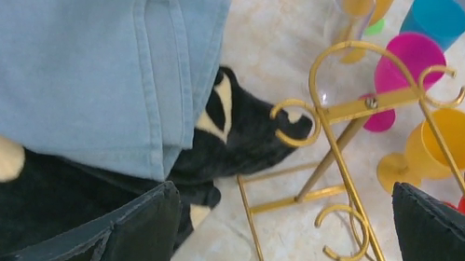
(1) What's the fingertip-to-target distance if the target is the rack seen at (355, 112)? Reply in plain English.
Solution: That's about 11.9 cm.
